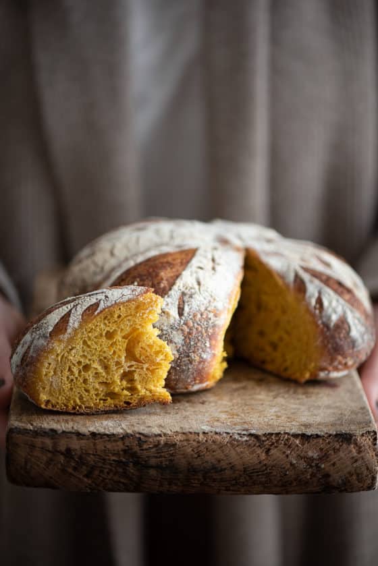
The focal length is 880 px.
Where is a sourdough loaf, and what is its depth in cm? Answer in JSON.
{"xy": [178, 286], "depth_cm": 60.1}
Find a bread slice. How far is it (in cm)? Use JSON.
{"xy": [95, 353], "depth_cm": 56.2}
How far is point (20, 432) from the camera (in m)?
0.556
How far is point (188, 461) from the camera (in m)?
0.558
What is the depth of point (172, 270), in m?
0.613
